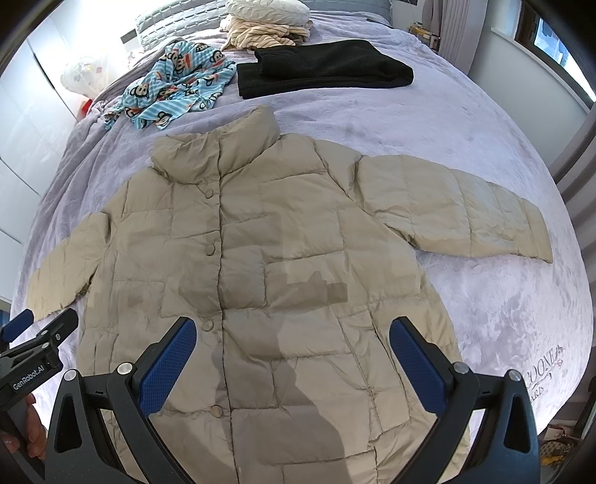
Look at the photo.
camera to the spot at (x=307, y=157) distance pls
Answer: The spot at (x=307, y=157) sits about 32.3cm away.
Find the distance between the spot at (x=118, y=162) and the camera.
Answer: Close to 43.6cm.
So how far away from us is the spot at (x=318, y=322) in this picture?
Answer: Close to 24.6cm.
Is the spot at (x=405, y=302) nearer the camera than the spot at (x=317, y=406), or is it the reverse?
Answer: the spot at (x=317, y=406)
